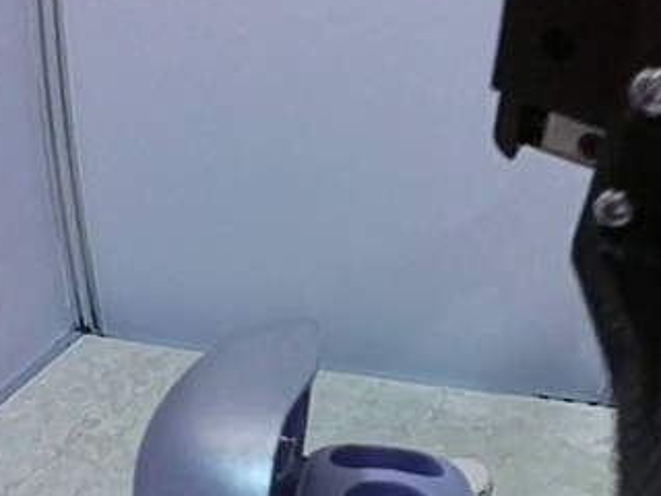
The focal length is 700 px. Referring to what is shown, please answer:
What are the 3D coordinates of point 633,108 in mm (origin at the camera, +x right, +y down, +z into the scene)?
(42, -20, 91)

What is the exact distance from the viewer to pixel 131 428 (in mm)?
726

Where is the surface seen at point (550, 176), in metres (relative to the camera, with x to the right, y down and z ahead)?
(0.238, -0.081, 0.740)

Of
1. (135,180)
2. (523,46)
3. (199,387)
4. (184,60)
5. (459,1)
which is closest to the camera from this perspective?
(199,387)

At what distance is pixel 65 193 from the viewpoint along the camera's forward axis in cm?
92.3

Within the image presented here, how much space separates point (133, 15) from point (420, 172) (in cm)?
40.3

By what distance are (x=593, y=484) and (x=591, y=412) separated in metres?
0.130

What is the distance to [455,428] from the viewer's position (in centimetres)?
71.3

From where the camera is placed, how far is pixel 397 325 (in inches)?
33.87

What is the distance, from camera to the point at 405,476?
9.6 cm

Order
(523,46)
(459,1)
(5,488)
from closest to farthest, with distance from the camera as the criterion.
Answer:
(523,46) → (5,488) → (459,1)

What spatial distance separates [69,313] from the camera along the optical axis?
964mm

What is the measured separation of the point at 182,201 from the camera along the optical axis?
89.2cm

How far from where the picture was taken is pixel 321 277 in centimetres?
87.0

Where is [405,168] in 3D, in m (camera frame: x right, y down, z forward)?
(0.084, -0.090, 0.789)

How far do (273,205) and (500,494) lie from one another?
434 mm

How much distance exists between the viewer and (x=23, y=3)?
31.70 inches

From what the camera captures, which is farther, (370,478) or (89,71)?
(89,71)

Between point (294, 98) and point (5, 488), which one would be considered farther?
point (294, 98)

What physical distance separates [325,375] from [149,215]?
0.318 meters

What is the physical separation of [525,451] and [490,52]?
417 millimetres

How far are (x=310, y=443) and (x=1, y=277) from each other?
44.4 cm

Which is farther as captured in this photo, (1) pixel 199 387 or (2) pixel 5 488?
(2) pixel 5 488
